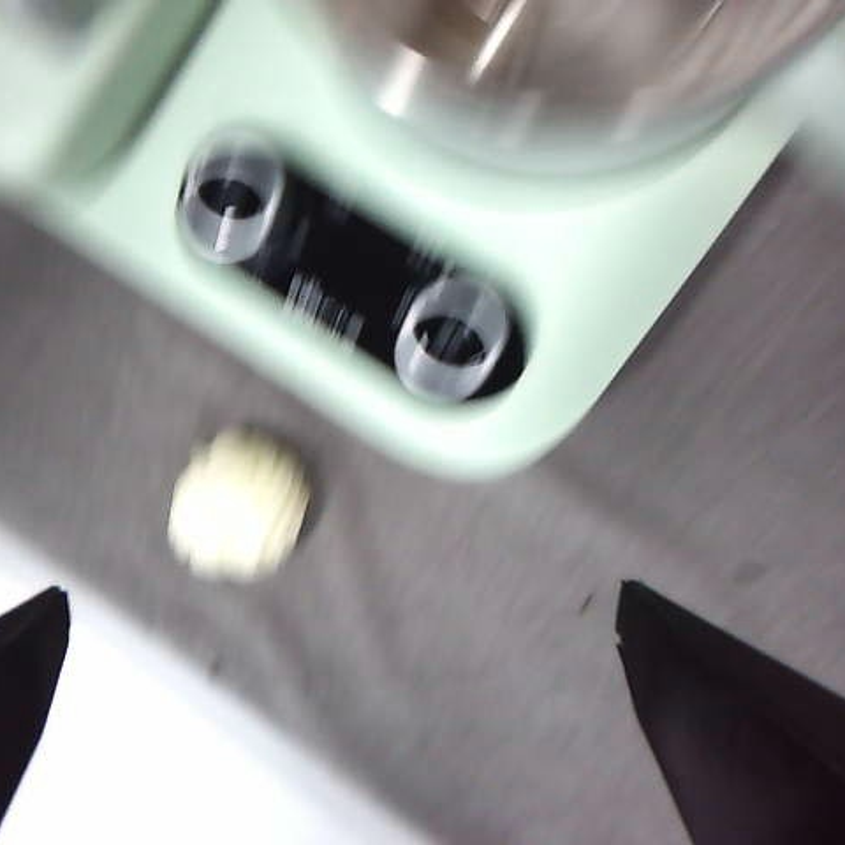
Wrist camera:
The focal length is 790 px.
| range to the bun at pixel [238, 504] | 31.5 cm. |
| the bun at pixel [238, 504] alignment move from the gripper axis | 4.2 cm to the left, then 7.3 cm down. |
